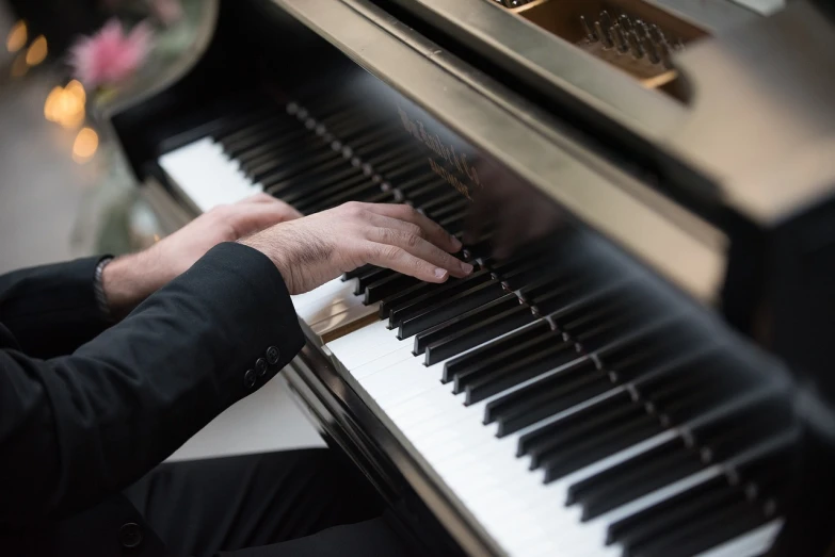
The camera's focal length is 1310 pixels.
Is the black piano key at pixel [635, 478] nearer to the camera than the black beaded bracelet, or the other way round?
The black piano key

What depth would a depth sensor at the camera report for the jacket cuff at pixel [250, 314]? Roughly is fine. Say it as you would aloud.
One thousand thirty-nine millimetres

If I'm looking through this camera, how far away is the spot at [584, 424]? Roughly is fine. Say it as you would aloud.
Nine hundred sixty-seven millimetres

